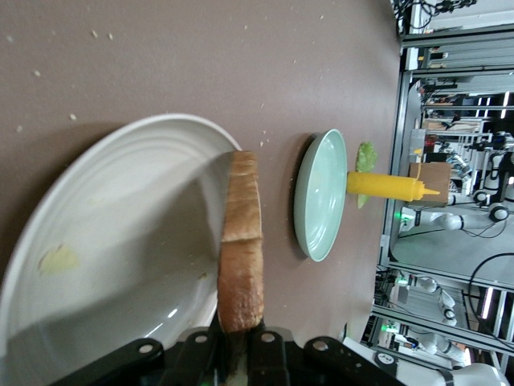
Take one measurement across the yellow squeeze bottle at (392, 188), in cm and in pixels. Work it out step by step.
Actual size: about 4.4 cm
Endpoints: (391, 197), (394, 176)
Apparent size = sqrt((394 - 391)^2 + (197 - 176)^2) = 21 px
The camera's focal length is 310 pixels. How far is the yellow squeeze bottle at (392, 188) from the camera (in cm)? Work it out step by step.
Distance from the camera = focal length * actual size / apparent size = 310 * 4.4 / 21 = 65.0 cm
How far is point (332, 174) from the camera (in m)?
0.526
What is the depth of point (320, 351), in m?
0.106
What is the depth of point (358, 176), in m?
0.657
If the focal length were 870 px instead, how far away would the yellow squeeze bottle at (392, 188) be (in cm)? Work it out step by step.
Distance from the camera = focal length * actual size / apparent size = 870 * 4.4 / 21 = 182.3 cm
